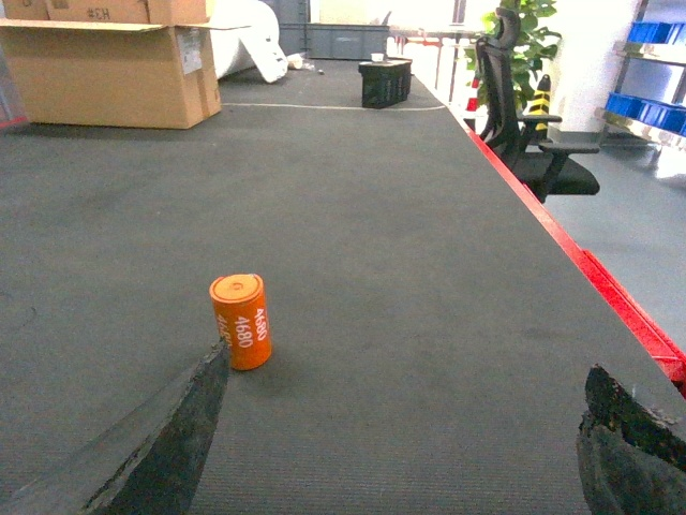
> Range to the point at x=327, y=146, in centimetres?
103.2 cm.
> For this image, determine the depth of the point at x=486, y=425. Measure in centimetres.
35.0 cm.
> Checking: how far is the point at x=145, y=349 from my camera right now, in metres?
0.416 m.
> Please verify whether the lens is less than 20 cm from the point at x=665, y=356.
No.
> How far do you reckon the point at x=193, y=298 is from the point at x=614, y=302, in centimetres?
49.2 cm.
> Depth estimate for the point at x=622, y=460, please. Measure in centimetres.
8.1 cm.
